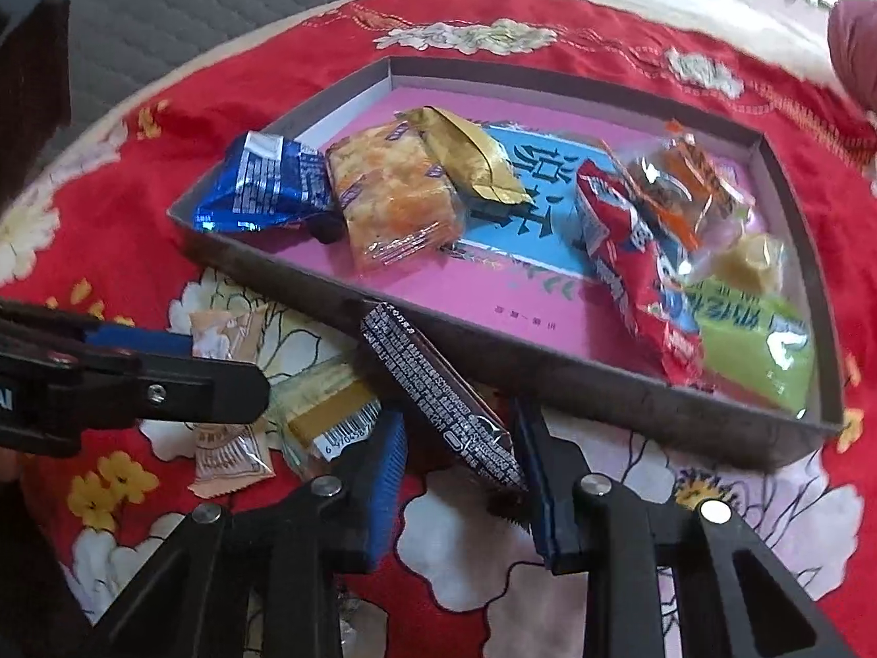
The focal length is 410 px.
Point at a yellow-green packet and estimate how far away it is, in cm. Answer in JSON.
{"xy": [329, 403], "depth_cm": 11.6}
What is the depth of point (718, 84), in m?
0.308
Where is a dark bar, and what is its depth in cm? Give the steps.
Location: (441, 390)
Endpoints: (425, 419), (468, 382)
Span in pixels = √((468 - 425)² + (419 - 382)²) = 57 px
Real span ≈ 1.5 cm
Distance from the camera = focal length × real span / span in pixels = 410 × 1.5 / 57 = 10.8 cm
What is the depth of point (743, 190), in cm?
20.8
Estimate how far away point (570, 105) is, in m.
0.261
